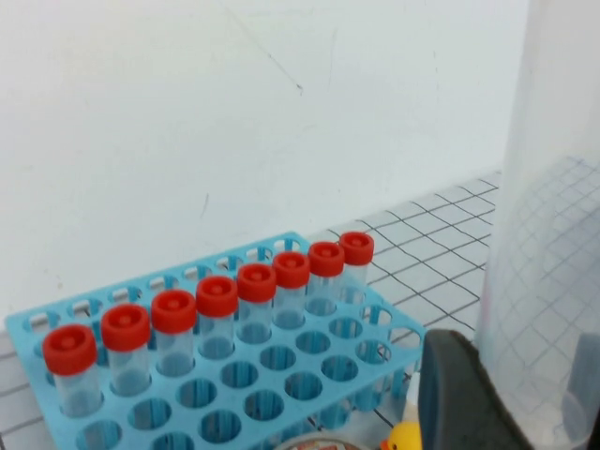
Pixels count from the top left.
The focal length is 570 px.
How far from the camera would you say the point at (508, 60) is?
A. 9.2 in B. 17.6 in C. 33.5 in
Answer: C
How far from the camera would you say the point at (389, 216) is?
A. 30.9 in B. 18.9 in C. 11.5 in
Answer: A
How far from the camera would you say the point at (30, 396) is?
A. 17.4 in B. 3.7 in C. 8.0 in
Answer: A
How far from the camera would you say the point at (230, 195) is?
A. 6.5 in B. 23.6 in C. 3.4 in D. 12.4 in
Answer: B
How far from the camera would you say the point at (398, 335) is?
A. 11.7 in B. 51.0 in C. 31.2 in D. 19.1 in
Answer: D
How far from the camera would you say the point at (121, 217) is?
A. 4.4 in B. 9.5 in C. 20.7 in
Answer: C
